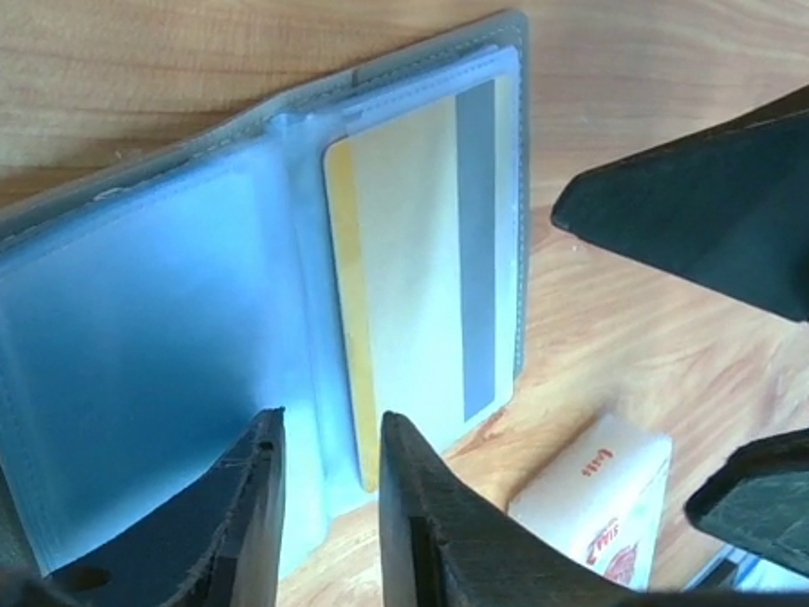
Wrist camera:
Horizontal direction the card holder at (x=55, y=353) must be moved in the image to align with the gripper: right.
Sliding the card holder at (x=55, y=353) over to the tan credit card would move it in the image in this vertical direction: up.
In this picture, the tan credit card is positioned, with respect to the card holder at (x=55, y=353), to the right.
